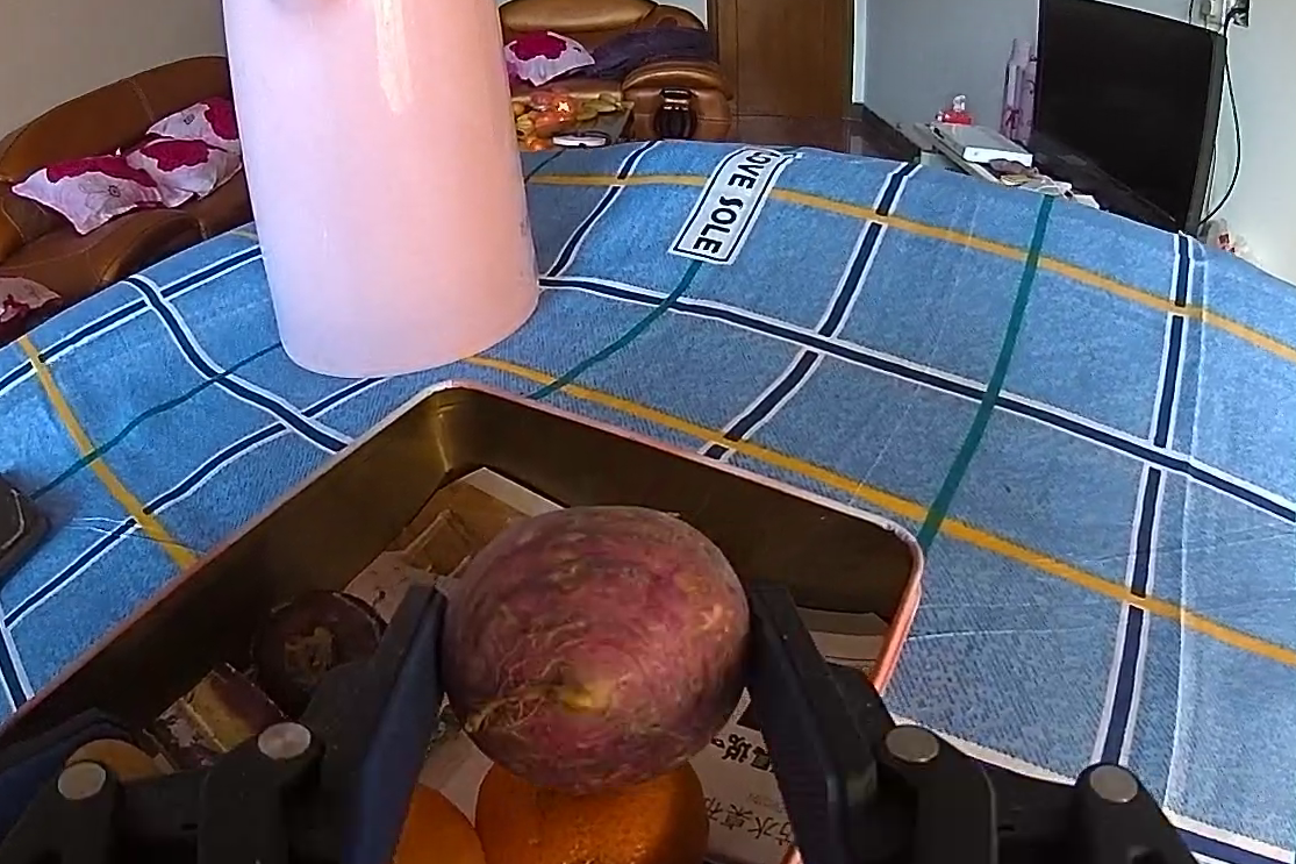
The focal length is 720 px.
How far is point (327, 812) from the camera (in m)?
0.067
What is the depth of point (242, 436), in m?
0.274
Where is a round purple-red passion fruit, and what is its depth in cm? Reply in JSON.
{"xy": [593, 637], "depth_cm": 9.2}
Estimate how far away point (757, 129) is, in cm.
364.6
